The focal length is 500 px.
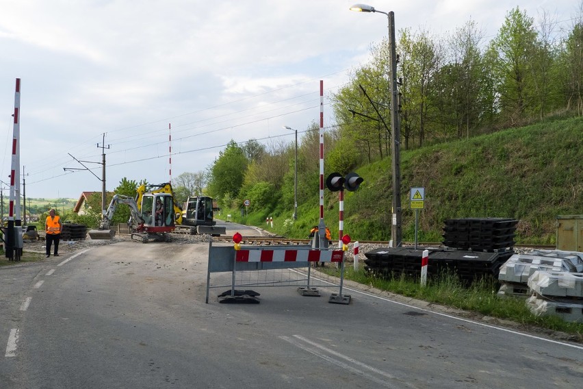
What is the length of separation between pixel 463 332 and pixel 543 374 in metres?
2.15

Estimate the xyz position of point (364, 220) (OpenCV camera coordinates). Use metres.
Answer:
(4.76, 1.68, 32.53)

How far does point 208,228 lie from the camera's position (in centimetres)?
3469

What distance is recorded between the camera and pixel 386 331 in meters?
7.75

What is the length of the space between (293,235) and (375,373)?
3338 centimetres

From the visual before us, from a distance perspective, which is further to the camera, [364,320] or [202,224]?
[202,224]

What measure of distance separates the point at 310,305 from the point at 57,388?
5.72 m

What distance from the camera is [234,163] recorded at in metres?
78.1

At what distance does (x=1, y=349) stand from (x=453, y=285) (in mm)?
8856

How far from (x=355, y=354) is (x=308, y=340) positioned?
0.88 metres

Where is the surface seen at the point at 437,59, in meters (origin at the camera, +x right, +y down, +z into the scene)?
(11.05, -10.17, 37.69)

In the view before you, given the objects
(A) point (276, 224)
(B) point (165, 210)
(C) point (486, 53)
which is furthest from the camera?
(A) point (276, 224)

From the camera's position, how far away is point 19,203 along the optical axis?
1858cm

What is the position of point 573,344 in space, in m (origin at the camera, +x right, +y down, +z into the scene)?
(4.26, 2.26, 7.52)

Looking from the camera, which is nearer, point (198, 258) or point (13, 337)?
point (13, 337)

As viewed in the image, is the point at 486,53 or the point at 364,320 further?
the point at 486,53

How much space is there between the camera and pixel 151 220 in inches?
1072

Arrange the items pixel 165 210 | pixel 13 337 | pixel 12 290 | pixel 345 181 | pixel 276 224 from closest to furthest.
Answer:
1. pixel 13 337
2. pixel 12 290
3. pixel 345 181
4. pixel 165 210
5. pixel 276 224

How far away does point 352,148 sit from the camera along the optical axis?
44406mm

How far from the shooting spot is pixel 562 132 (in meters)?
29.8

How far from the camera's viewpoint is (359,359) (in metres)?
6.09

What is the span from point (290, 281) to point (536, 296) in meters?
5.13

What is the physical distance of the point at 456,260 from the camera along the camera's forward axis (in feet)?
38.2
